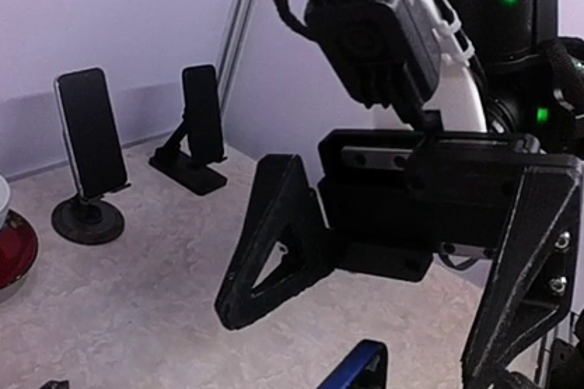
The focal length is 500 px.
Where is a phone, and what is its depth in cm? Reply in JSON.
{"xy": [81, 91], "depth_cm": 52.5}
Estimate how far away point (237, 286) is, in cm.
19.0
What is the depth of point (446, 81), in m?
0.193
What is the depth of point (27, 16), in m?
0.549
